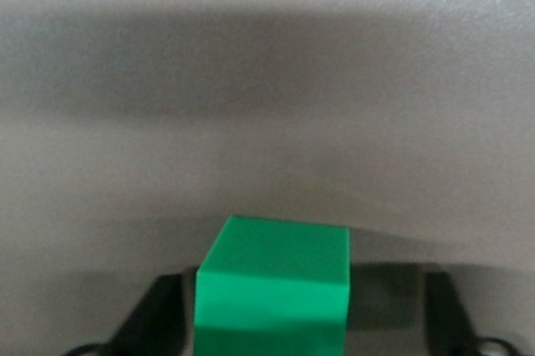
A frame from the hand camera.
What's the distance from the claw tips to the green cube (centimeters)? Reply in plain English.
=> Around 4.4 cm to the green cube.
